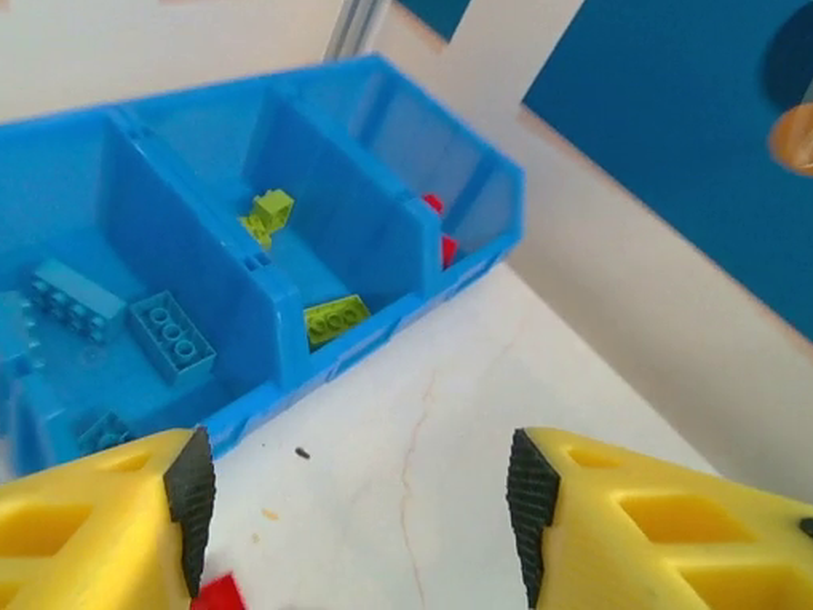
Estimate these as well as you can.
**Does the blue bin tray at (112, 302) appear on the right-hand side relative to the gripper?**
no

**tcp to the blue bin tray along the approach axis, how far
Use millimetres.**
approximately 292 millimetres

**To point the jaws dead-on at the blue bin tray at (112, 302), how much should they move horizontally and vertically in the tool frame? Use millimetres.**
left by 165 millimetres, then down by 160 millimetres

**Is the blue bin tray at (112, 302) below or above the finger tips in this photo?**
above

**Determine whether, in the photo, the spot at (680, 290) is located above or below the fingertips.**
above

